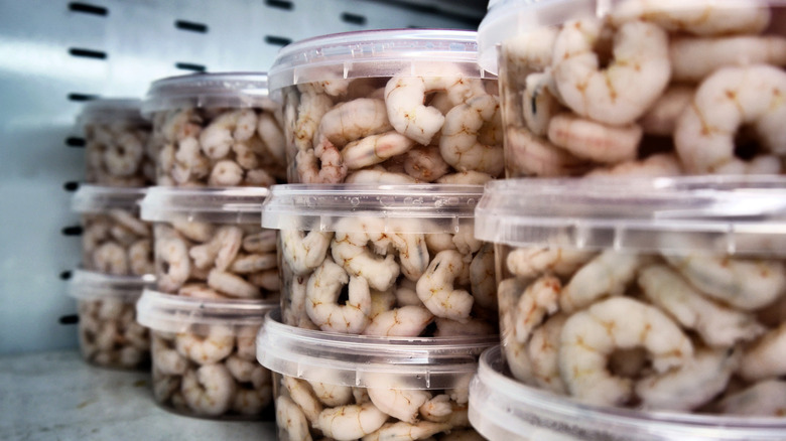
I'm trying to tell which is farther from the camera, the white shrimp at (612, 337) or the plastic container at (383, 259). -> the plastic container
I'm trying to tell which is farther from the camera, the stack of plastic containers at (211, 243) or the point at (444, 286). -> the stack of plastic containers at (211, 243)
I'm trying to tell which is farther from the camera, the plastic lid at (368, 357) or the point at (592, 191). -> the plastic lid at (368, 357)
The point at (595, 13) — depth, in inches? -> Its depth is about 15.9 in.
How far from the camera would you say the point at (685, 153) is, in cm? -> It's roughly 39.0 cm from the lens.
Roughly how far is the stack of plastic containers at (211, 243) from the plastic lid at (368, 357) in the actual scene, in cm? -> approx 16.5 cm
